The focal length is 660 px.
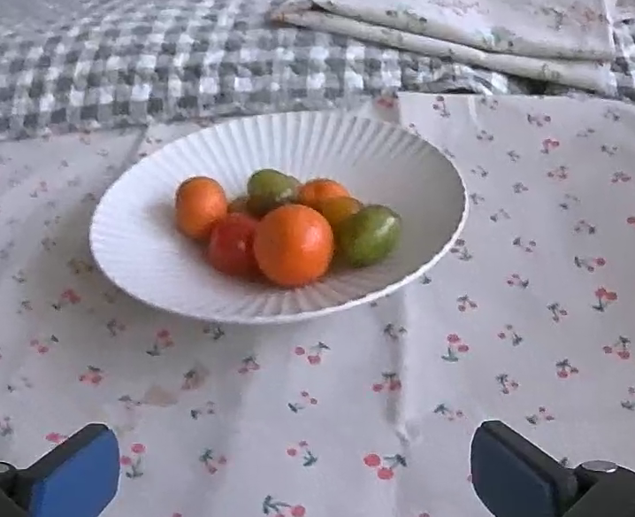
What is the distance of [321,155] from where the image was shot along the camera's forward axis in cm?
43.9

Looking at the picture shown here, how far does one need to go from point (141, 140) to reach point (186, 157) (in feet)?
0.382

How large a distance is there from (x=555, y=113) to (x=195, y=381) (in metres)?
0.332

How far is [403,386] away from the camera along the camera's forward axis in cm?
30.2

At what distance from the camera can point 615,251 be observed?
13.86 inches

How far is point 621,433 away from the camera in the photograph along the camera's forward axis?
261mm

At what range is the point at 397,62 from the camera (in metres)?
0.533

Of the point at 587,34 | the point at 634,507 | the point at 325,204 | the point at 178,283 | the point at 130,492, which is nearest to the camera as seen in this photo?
the point at 634,507

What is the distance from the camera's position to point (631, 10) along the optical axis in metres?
0.549

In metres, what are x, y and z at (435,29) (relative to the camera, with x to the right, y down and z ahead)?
(0.101, -0.195, 0.535)

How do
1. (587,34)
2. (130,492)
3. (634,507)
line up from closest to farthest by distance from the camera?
1. (634,507)
2. (130,492)
3. (587,34)

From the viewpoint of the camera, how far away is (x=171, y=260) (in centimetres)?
36.6

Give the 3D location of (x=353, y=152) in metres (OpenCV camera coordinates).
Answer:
(0.024, -0.070, 0.433)

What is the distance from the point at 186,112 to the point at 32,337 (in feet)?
0.835

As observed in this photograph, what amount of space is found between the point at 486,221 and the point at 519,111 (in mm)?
127

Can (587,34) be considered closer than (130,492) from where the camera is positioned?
No

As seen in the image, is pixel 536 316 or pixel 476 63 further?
pixel 476 63

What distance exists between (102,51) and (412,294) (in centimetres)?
39.5

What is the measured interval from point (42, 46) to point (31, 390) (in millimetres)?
410

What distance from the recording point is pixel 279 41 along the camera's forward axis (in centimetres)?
56.2

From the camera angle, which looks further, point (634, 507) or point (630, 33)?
point (630, 33)

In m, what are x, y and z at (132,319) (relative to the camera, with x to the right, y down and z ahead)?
(-0.105, 0.034, 0.363)

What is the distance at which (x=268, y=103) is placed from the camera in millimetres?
530
